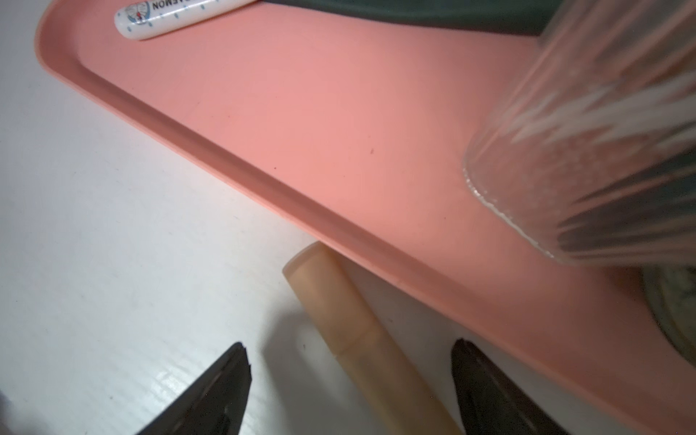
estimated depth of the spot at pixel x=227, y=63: 13cm
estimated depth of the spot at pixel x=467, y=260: 10cm
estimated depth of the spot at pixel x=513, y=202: 10cm
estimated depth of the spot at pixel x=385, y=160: 11cm
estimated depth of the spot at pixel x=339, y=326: 9cm
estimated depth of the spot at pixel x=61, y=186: 13cm
